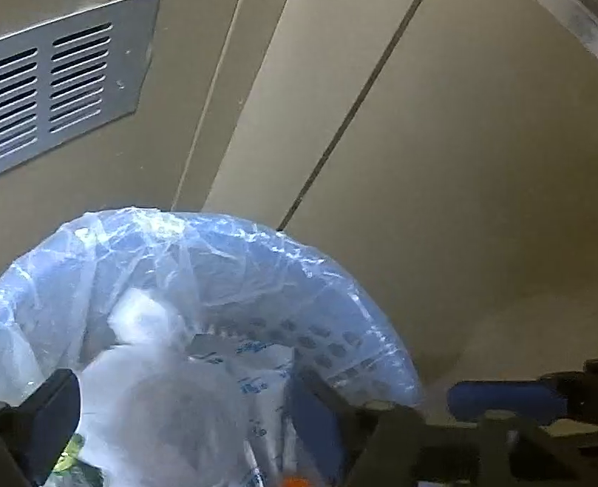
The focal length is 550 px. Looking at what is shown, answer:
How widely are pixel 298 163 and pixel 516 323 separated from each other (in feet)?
0.591

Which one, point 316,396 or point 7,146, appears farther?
point 7,146

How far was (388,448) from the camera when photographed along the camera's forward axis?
8.9 cm

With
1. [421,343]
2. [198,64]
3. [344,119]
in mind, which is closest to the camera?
[198,64]

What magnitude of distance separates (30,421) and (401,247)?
283mm

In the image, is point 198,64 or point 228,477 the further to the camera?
point 198,64

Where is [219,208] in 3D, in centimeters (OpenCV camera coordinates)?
(-6.8, -3.0, 47.0)

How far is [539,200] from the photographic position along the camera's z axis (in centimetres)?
26.6

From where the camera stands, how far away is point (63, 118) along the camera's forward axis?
0.788 feet

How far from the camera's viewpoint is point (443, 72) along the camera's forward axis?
0.270 meters

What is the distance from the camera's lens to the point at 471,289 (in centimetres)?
32.5

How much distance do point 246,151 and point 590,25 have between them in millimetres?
268

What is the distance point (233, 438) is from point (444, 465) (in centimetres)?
19.7

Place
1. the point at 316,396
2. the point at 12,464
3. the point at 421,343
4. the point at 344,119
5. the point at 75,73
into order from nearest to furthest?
the point at 12,464
the point at 316,396
the point at 75,73
the point at 344,119
the point at 421,343

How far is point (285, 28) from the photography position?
323mm

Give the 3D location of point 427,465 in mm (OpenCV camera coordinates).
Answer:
(25, 40, 93)

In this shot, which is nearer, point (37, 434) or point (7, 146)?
point (37, 434)

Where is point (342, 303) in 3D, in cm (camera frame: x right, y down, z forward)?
(2.5, 3.3, 30.3)

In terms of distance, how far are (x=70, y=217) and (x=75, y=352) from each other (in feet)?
0.280

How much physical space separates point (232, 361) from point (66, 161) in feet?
0.475

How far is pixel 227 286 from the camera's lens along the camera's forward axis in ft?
1.023

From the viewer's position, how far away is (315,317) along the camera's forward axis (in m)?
0.315

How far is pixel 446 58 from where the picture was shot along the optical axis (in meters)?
0.264
